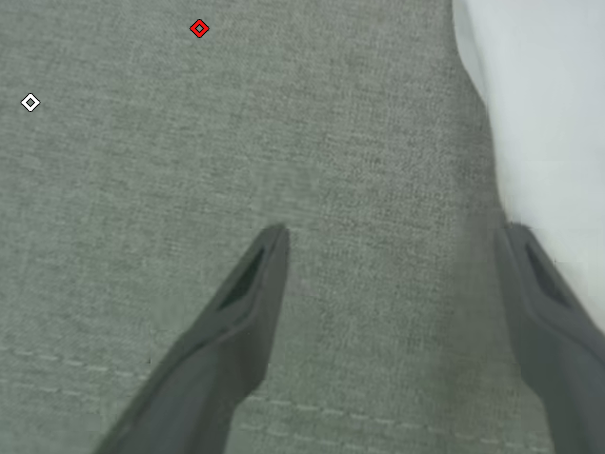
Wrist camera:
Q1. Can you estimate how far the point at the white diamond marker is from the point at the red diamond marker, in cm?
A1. Approx. 5.2 cm

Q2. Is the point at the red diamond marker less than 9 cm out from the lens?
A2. No

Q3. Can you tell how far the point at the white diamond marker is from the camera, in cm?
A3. Approx. 15.8 cm

